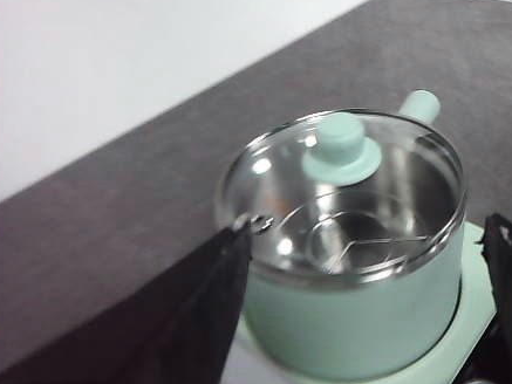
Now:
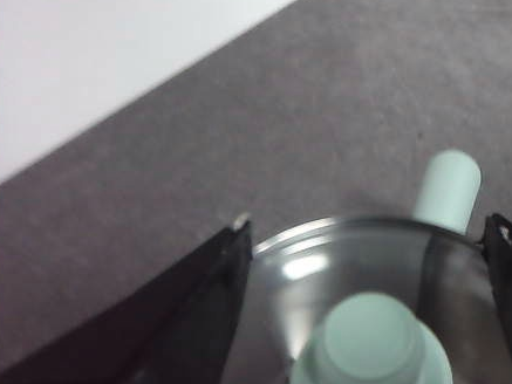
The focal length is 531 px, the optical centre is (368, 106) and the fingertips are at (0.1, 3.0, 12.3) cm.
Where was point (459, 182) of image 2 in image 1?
[425, 105]
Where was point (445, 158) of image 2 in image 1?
[419, 92]
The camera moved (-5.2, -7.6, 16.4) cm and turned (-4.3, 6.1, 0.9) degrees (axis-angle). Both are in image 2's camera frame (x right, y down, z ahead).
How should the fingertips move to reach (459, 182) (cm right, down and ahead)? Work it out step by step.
Same point in image 1: (425, 105)
Lens distortion: small
Without the rotation = (425, 105) rotated by (4.3, -6.1, -0.9) degrees = (368, 65)
Disparity in y = 65 − 182 = -117 px
Pixels from centre = 65 − 106 = -41 px
Depth = (focal length × move down − pixels from centre × move ahead) ÷ disparity = (531 × (-7.6) − (-41) × 16.4) ÷ (-117) = (-4035.6 − (-672.4)) ÷ (-117) = -3363.2 ÷ (-117) = 28.7 cm
Right of the camera = (x − centre x) × depth ÷ focal length = (459 − 368) × 28.7 ÷ 531 = 4.9 cm
Down from the camera = (y − centre y) × depth ÷ focal length = (182 − 106) × 28.7 ÷ 531 = 4.1 cm
Offset = (right, down, depth) − fingertips = (4.9, 4.1, 28.7) − (0.1, 3.0, 12.3) = (4.8, 1.1, 16.4) cm
Would closing now pinch that exact spot? no
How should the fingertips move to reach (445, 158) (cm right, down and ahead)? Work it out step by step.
Same point in image 1: (419, 92)
Lens distortion: small
Without the rotation = (419, 92) rotated by (4.3, -6.1, -0.9) degrees = (362, 52)
Disparity in y = 52 − 158 = -106 px
Pixels from centre = 52 − 106 = -54 px
Depth = (focal length × move down − pixels from centre × move ahead) ÷ disparity = (531 × (-7.6) − (-54) × 16.4) ÷ (-106) = (-4035.6 − (-885.6)) ÷ (-106) = -3150 ÷ (-106) = 29.7 cm
Right of the camera = (x − centre x) × depth ÷ focal length = (445 − 368) × 29.7 ÷ 531 = 4.3 cm
Down from the camera = (y − centre y) × depth ÷ focal length = (158 − 106) × 29.7 ÷ 531 = 2.9 cm
Offset = (right, down, depth) − fingertips = (4.3, 2.9, 29.7) − (0.1, 3.0, 12.3) = (4.2, -0.1, 17.4) cm
Would closing now pinch that exact spot? no
